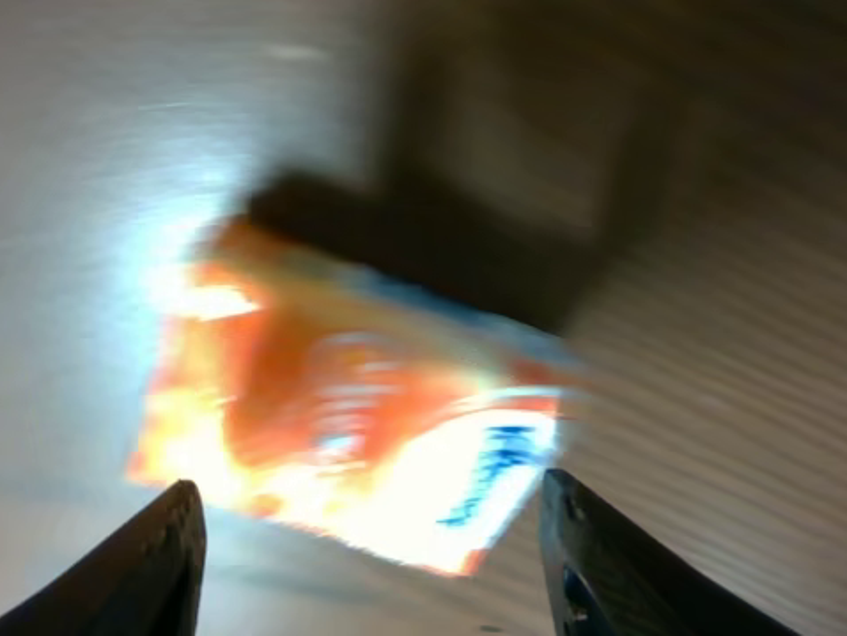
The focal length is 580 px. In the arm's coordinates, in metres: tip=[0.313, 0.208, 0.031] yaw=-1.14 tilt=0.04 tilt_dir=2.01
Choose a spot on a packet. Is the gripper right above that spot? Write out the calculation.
Packet: at (351, 404)
Spot straight below the gripper: (361, 478)
Gap right in the picture ≈ -0.002 m
Gap up in the picture ≈ 0.014 m
Picture right, in the arm's axes = (cos(yaw), sin(yaw)) = (cos(-1.14), sin(-1.14)) = (0.418, -0.909)
Picture up, in the arm's axes = (-sin(yaw), cos(yaw)) = (0.909, 0.418)
Move = gap right × picture right + gap up × picture up = -0.002 × (0.418, -0.909) + 0.014 × (0.909, 0.418) = (0.012, 0.008) m
Goal = tip + move = (0.313, 0.208) + (0.012, 0.008) = (0.325, 0.216) m
Length of the move = √(0.012² + 0.008²) = 0.014 m
Lined up (within 0.02 m)? 0.014 < 0.02, so yes
